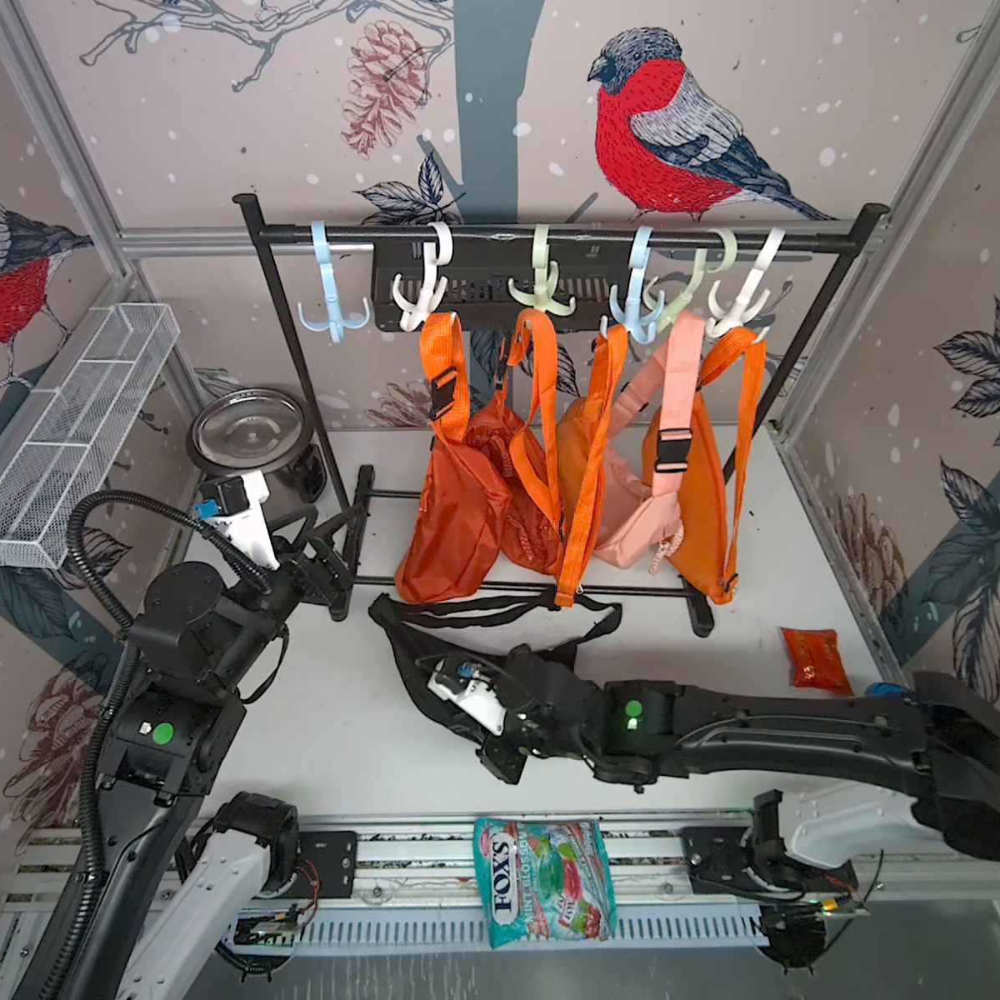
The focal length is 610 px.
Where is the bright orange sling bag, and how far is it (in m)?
(711, 497), 0.895 m
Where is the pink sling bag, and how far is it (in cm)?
(642, 527), 85.7 cm
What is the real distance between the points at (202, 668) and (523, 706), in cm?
27.6
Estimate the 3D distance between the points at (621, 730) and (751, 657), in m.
0.475
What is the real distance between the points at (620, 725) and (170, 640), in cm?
38.6
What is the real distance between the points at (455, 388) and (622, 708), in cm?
41.3
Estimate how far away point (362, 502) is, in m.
1.098
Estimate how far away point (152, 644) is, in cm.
43.5
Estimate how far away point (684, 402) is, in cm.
75.2
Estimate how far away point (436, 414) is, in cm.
74.8
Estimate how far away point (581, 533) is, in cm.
82.2
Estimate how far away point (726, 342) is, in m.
0.713
